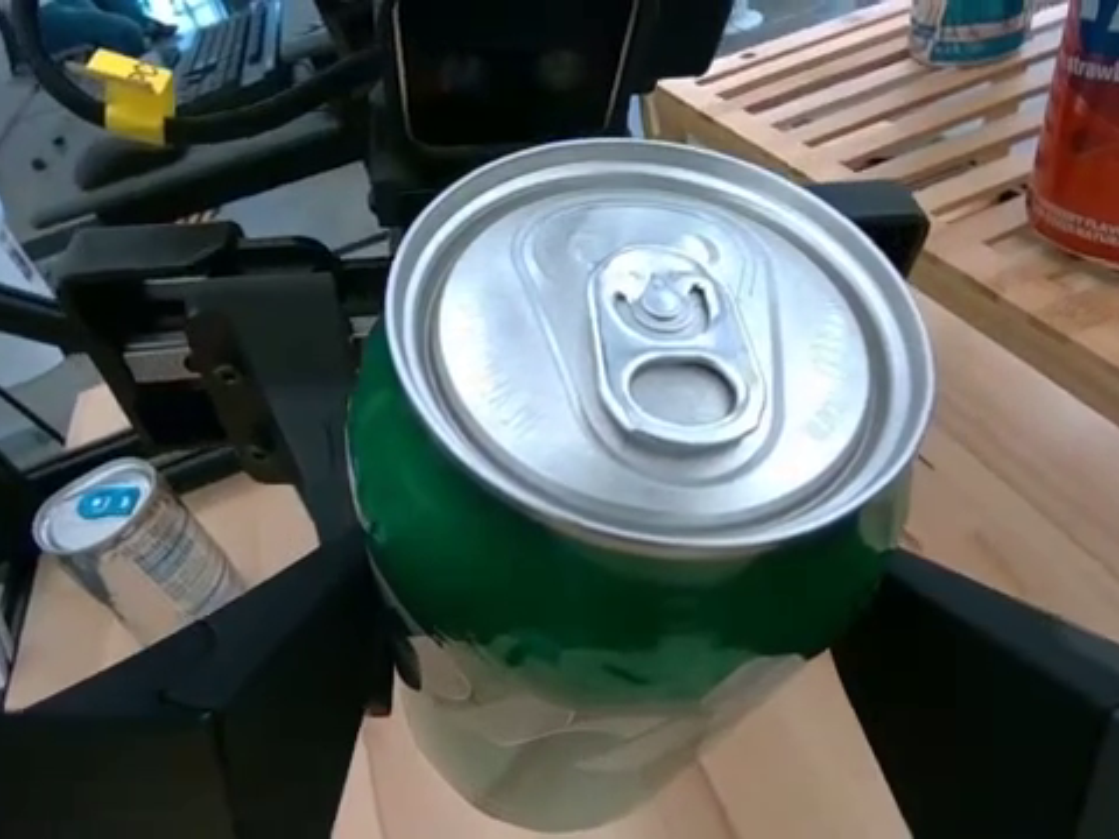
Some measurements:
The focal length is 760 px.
[request] Hey, how wide's the lid seen at 656,327?
Options: 100mm | 32mm | 57mm
[reply] 57mm
[request] For this image, determine the depth of the lid seen at 656,327.
Options: 341mm | 162mm | 77mm | 719mm
[reply] 77mm
